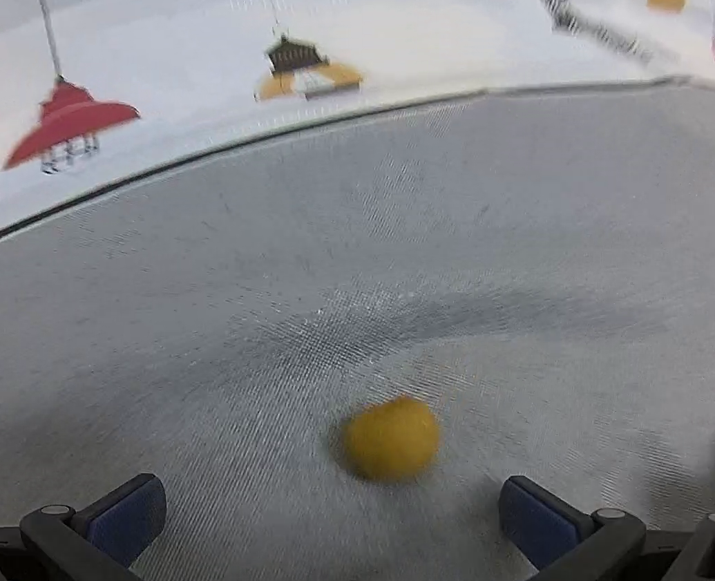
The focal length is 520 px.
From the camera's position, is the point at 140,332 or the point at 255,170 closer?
the point at 140,332

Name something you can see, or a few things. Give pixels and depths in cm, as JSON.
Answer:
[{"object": "small yellow fruit", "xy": [392, 439], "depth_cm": 14.8}, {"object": "grey cloth", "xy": [489, 240], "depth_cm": 21.4}]

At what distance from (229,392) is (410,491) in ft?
0.224

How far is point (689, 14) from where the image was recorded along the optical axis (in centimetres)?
39.1

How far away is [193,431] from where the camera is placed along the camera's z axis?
0.517 ft

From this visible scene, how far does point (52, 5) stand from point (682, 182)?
38.1 centimetres

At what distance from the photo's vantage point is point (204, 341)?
177 mm

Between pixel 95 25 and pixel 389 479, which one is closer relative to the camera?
pixel 389 479

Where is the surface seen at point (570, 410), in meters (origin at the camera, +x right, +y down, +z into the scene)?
(0.078, 0.041, 0.171)

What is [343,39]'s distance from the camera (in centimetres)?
29.2

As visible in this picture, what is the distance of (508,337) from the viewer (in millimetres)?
186

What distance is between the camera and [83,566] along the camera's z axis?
0.210 feet

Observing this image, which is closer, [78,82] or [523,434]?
[523,434]

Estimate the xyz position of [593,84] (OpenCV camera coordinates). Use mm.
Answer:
(160, -144, 305)

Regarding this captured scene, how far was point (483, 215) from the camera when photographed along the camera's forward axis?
0.727ft

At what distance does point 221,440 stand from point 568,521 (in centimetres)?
10.8

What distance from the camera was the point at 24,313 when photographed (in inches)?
7.03

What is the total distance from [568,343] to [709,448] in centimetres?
7.6
